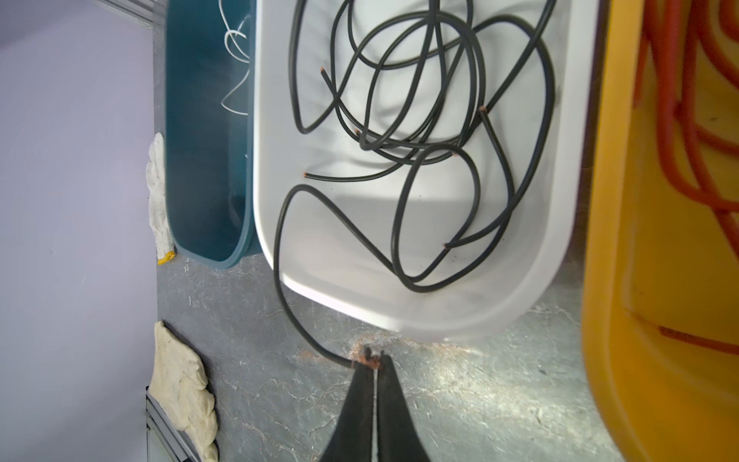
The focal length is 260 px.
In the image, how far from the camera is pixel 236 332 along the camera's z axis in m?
0.321

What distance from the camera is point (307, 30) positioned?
6.91 inches

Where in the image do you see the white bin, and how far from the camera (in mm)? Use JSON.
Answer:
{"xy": [439, 324], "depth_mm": 109}

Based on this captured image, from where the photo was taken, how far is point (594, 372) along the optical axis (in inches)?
2.70

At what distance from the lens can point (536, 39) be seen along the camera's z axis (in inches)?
4.65

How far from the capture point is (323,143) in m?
0.192

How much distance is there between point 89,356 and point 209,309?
333 mm

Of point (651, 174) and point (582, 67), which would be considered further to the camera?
point (651, 174)

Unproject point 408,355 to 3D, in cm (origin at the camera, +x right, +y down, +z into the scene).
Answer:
(2.4, 8.5, 17.7)

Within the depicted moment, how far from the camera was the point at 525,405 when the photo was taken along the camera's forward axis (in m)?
0.136

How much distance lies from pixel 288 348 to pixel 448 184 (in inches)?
8.49

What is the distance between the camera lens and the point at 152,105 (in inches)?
20.89

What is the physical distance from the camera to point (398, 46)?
0.553 feet

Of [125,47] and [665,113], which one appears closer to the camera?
[665,113]

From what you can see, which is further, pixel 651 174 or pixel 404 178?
pixel 404 178

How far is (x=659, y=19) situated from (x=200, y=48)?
0.351 m

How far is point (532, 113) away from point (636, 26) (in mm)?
64

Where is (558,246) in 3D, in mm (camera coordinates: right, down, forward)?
(51, 6, 71)
